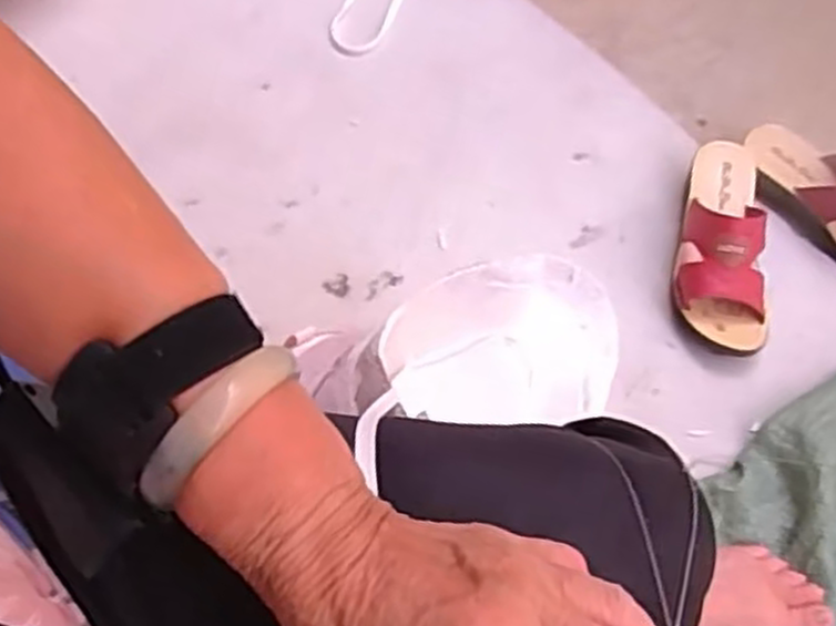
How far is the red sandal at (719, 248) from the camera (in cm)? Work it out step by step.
Edges: (721, 140), (722, 353)
Physical size ≈ 20.7 cm
Size in the image = √((722 - 721)² + (353 - 140)²) = 213 px
Focal length ≈ 880 px
Distance from the camera = focal length × physical size / size in the image = 880 × 20.7 / 213 = 85.5 cm
